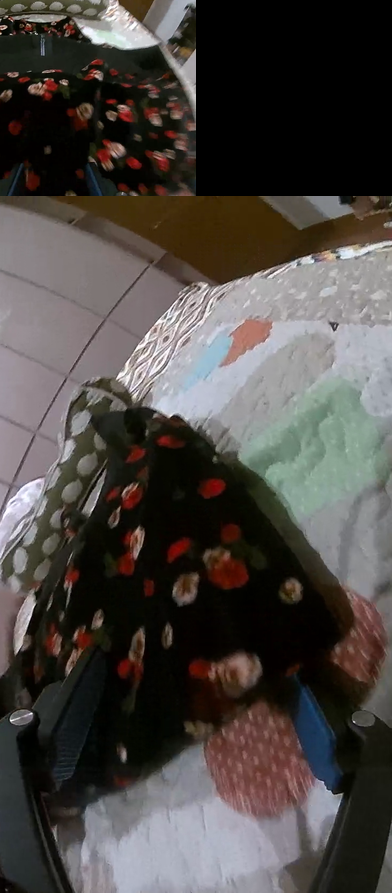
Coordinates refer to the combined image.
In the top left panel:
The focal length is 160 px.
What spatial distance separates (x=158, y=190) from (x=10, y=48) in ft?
0.90

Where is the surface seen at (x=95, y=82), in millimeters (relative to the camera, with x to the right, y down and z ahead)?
(-2, -15, 154)

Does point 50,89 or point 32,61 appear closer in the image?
point 50,89

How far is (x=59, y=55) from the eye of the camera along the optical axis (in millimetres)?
233

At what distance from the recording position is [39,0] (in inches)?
12.47

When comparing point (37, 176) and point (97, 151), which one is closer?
point (37, 176)

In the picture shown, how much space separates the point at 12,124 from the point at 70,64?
142 mm

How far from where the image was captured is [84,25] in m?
0.41

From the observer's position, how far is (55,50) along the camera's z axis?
9.26 inches

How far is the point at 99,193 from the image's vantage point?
7.6cm

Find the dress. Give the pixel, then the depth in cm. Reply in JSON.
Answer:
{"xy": [11, 118], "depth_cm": 11.2}

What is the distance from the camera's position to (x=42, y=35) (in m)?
0.24

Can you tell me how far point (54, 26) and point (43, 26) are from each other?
23mm

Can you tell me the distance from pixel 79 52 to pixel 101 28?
0.23 m

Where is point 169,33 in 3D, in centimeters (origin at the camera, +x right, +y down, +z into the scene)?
(131.0, -113.8, 236.9)

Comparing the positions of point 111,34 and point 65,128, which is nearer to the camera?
point 65,128

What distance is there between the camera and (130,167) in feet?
0.45

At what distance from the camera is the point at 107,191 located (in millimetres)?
77
